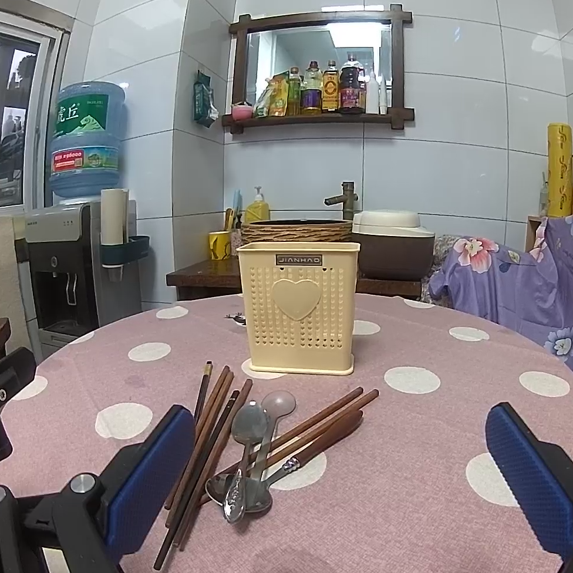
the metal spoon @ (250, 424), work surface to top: 0.019 meters
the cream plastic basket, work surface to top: 0.150 meters
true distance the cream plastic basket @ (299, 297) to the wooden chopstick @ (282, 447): 0.176 meters
